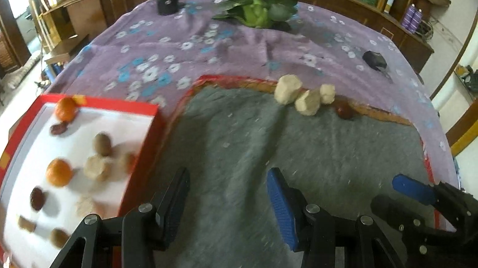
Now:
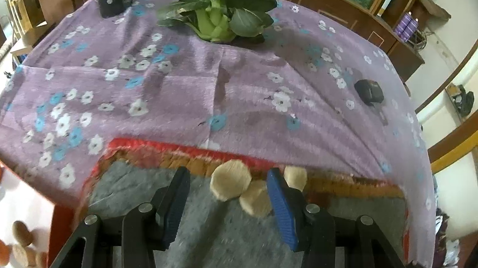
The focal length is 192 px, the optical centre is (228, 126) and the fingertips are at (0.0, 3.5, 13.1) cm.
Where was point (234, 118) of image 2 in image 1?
[282, 64]
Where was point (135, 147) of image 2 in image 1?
[220, 78]
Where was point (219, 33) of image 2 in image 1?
[261, 21]
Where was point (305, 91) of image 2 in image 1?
[325, 54]
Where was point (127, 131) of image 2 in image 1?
[210, 72]
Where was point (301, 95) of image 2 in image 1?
[323, 55]
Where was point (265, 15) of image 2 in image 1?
[292, 7]
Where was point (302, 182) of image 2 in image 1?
[332, 98]
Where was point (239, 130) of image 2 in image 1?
[287, 71]
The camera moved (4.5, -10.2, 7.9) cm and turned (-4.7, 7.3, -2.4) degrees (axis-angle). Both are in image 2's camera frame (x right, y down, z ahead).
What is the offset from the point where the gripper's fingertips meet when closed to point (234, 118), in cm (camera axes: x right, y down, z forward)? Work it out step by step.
In image 1: (282, 64)
Lens distortion: too large to triangulate
Depth by eye ≈ 18.9 cm
Right of the camera = (x - centre x) × depth / focal length = (234 - 228) × 18.9 / 192 = 0.6 cm
Down from the camera = (y - centre y) × depth / focal length = (118 - 126) × 18.9 / 192 = -0.8 cm
From the fingertips = (right, down, depth) - fingertips = (0.6, -0.8, 18.9) - (0.0, 3.5, 13.1) = (0.6, -4.3, 5.8) cm
Between the fingers? no
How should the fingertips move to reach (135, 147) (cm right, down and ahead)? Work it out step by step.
In image 1: (220, 78)
Lens distortion: small
With the camera's turn undone = (220, 78) rotated by (4.7, -7.3, 2.4) degrees = (197, 59)
Disparity in y = 59 - 147 = -88 px
Pixels from centre = 59 - 126 = -67 px
Depth = (focal length × move down - pixels from centre × move ahead) / disparity = (192 × (-10.2) - (-67) × 7.9) / (-88) = (-1958.4 - (-529.3)) / (-88) = -1429.1 / (-88) = 16.2 cm
Right of the camera ≈ -8.6 cm
Down from the camera ≈ 1.9 cm
From the fingertips = (right, down, depth) - fingertips = (-8.6, 1.9, 16.2) - (0.0, 3.5, 13.1) = (-8.6, -1.6, 3.1) cm
Between the fingers? no
